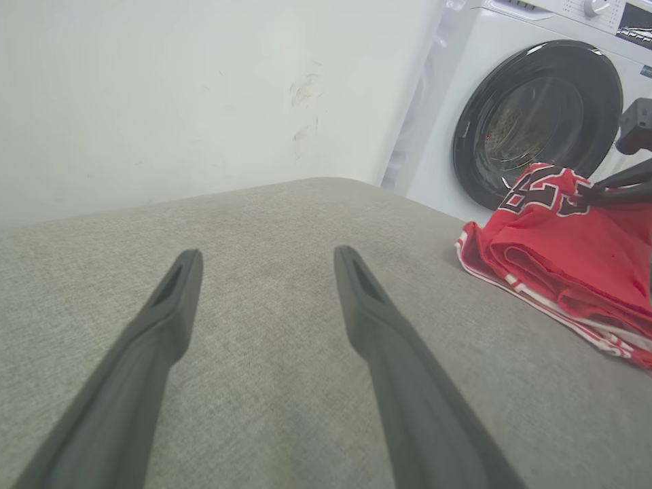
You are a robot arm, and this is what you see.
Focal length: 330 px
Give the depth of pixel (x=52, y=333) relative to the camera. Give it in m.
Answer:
approximately 0.147 m
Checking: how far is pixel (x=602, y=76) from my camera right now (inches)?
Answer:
approximately 36.0 in
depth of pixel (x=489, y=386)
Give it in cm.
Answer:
approximately 20.7 cm
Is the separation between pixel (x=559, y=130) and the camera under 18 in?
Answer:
nope
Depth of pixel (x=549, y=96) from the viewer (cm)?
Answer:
approximately 96.3 cm
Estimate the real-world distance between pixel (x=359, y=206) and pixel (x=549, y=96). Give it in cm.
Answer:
approximately 85.0 cm
